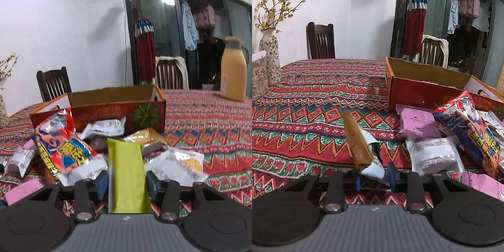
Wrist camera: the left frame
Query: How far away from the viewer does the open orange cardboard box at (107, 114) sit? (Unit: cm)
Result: about 28.5 cm
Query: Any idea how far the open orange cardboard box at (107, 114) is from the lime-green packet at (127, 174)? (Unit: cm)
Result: about 17.7 cm
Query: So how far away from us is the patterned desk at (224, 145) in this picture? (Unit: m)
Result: about 0.226 m
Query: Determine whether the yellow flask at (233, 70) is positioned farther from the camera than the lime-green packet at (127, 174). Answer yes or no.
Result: yes
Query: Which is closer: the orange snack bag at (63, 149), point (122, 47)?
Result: the orange snack bag at (63, 149)
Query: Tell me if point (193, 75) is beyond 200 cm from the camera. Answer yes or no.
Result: yes
